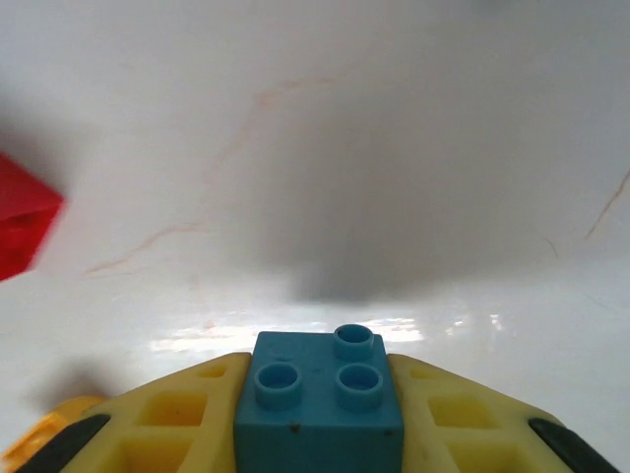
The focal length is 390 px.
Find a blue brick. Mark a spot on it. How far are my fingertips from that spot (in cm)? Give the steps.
Where the fingertips would meet: pixel (318, 374), depth ~ 9.4 cm
Blue brick: pixel (318, 411), depth ~ 7.2 cm
Ahead = object depth - fingertip depth = 7.2 - 9.4 = -2.2 cm
Right of the fingertips ~ 0.0 cm
Down from the fingertips ~ -0.1 cm
Total distance = sqrt(ahead**2 + right**2 + down**2) = sqrt((-2.2)**2 + 0.0**2 + (-0.1)**2) = 2.2 cm
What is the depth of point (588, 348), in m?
0.120
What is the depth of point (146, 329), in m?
0.134
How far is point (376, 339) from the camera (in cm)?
9.1
